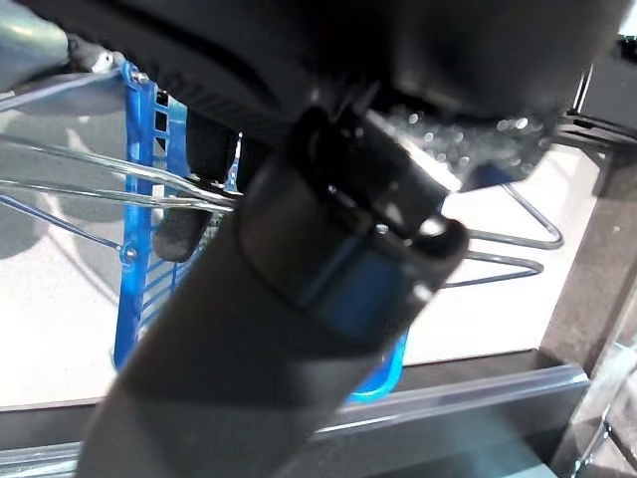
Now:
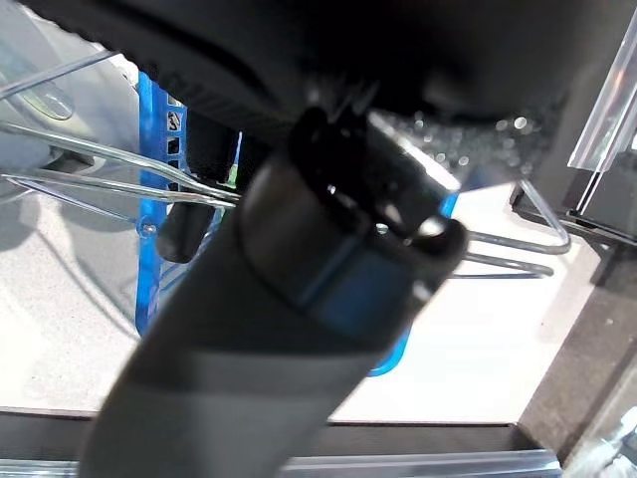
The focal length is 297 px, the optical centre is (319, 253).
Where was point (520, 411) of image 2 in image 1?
[541, 335]
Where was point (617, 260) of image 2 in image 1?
[615, 168]
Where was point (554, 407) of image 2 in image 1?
[574, 324]
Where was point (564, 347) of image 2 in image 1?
[576, 263]
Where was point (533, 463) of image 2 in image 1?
[560, 378]
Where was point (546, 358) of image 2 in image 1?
[559, 278]
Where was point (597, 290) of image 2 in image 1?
[600, 201]
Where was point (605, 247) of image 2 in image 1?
[602, 156]
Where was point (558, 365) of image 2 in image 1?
[572, 283]
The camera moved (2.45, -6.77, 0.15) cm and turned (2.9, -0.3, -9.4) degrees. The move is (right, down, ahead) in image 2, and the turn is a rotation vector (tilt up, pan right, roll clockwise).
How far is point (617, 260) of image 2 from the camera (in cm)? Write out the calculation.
In image 1: (615, 168)
Lens distortion: too large to triangulate
Depth by eye ≈ 70.2 cm
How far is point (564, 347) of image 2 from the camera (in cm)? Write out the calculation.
In image 1: (576, 263)
Lens distortion: small
Corrected for the turn = (576, 263) rotated by (-2.9, 0.3, 9.4) degrees = (574, 321)
Parallax in y = 321 - 347 = -26 px
Pixels from centre = 321 - 253 = 68 px
Depth = (focal length × move down - pixels from centre × move ahead) / parallax = (297 × (-6.77) - 68 × 0.15) / (-26) = (-2010.69 - 10.2) / (-26) = -2020.89 / (-26) = 77.7 cm
